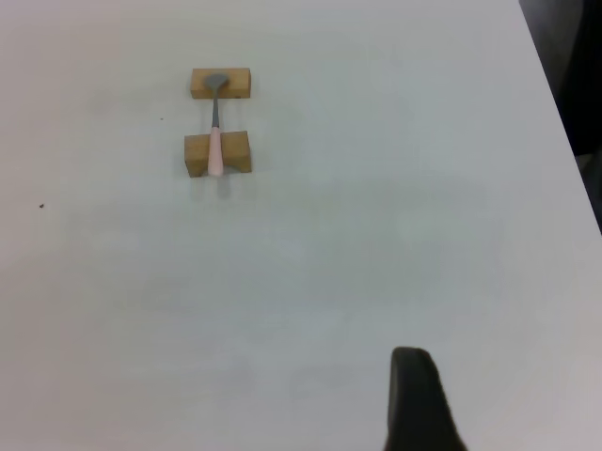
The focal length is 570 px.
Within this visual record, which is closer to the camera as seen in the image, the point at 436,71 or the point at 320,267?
the point at 320,267

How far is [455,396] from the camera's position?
0.46 m

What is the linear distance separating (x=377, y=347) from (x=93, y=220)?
0.28 meters

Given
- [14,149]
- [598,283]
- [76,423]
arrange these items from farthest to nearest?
[14,149], [598,283], [76,423]

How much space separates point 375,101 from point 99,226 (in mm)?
308

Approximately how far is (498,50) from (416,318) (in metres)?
0.34

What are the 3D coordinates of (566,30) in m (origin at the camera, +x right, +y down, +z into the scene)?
(0.362, -0.268, 0.773)

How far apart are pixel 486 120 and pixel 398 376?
536 mm

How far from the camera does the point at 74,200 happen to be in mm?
547

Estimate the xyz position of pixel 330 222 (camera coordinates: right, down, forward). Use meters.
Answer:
(0.033, -0.008, 0.537)

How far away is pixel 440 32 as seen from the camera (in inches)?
25.83

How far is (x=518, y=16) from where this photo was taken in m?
0.67

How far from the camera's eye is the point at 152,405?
0.46 meters

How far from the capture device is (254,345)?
1.575ft

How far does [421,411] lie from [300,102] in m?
0.54

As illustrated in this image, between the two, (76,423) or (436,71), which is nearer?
(76,423)

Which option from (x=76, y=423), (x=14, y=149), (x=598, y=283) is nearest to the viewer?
(x=76, y=423)

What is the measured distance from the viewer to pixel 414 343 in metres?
0.48

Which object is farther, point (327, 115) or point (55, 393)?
point (327, 115)

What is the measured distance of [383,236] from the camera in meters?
0.53

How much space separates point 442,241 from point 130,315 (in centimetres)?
28.6

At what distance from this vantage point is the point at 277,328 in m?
0.49

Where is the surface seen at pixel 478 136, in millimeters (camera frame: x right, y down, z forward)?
(186, -96, 585)
